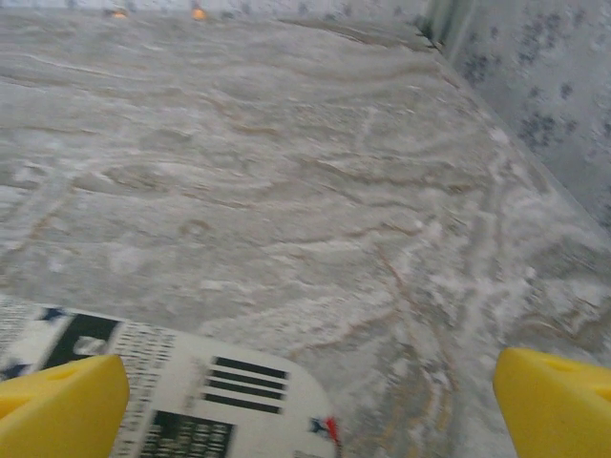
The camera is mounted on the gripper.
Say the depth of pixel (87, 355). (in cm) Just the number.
10.9

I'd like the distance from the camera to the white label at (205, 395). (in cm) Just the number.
10.6

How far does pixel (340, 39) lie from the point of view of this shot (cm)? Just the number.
36.1

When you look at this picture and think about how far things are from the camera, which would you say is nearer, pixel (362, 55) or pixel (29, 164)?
pixel (29, 164)

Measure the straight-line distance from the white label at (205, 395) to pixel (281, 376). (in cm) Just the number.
2.3

